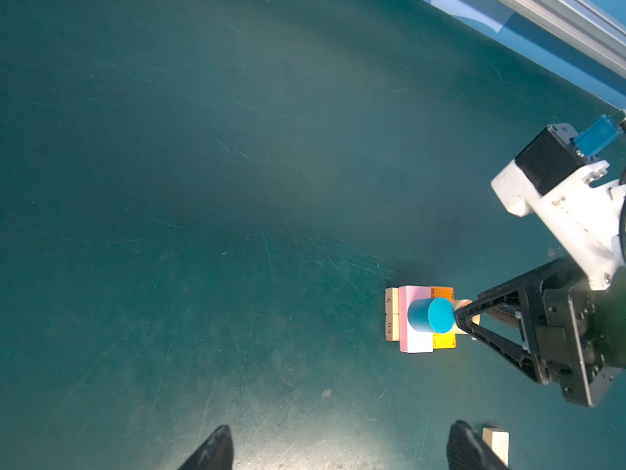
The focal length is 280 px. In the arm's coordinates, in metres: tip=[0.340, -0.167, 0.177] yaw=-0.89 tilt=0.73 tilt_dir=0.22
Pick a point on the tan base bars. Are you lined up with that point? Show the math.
Tan base bars: pixel (391, 313)
Spot straight below the gripper: (265, 364)
Gap right in the image ≈ 0.121 m
Gap up in the image ≈ 0.041 m
Image right, in the arm's axes = (cos(yaw), sin(yaw)) = (cos(-0.89), sin(-0.89)) = (0.629, -0.777)
Image up, in the arm's axes = (-sin(yaw), cos(yaw)) = (0.777, 0.629)
Move = gap right · image right + gap up · image up = 0.121 · (0.629, -0.777) + 0.041 · (0.777, 0.629) = (0.108, -0.068) m
New position = tip + move = (0.340, -0.167) + (0.108, -0.068) = (0.448, -0.235) m
Length of the move = √(0.108² + (-0.068)²) = 0.128 m
Lined up (within 0.02 m)? 0.128 ≥ 0.02, so no
